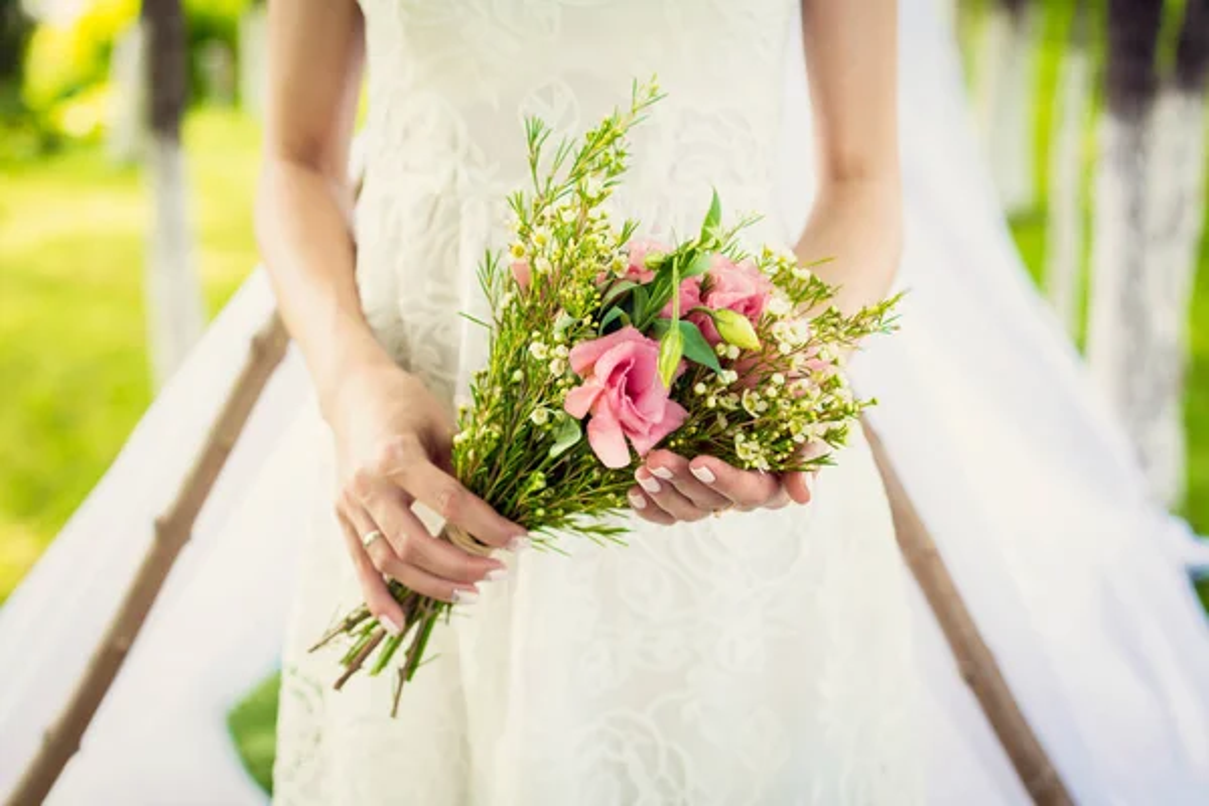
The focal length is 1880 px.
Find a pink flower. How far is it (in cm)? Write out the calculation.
Pixel: (621, 395)
Edges: (607, 335), (627, 464)
Size in pixels = √((627 − 607)² + (464 − 335)²) = 131 px
Real size ≈ 7.1 cm
Depth = focal length × real size / size in pixels = 1880 × 7.1 / 131 = 101.9 cm
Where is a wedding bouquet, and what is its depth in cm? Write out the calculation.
Pixel: (625, 361)
Edges: (317, 645), (782, 252)
Size in pixels = √((782 − 317)² + (645 − 252)²) = 609 px
Real size ≈ 34.6 cm
Depth = focal length × real size / size in pixels = 1880 × 34.6 / 609 = 106.8 cm
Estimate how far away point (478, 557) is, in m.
1.15
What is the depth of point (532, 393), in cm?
108.9
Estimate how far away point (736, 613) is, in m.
1.27
